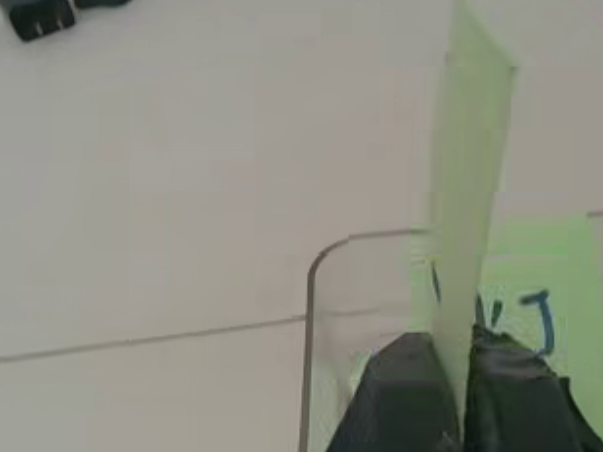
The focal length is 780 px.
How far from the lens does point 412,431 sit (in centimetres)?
6.8

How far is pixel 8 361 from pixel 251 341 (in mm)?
98

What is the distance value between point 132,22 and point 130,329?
0.940 ft

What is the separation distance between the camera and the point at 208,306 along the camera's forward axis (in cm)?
29.9

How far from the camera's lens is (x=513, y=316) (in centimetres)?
21.0

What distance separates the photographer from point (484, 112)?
0.257 feet

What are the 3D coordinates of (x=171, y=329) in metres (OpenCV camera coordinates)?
(-0.049, 0.040, 0.295)

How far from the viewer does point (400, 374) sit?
0.08 meters

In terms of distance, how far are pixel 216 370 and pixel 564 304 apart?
12.7 cm

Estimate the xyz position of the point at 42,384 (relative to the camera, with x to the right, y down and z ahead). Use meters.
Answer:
(-0.096, 0.060, 0.292)

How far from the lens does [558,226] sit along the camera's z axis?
227mm

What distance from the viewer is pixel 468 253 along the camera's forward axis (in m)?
0.08

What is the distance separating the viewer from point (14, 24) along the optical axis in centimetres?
52.0

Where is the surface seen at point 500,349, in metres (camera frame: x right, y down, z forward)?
(0.021, 0.013, 0.079)

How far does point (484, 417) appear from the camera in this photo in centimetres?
6.9
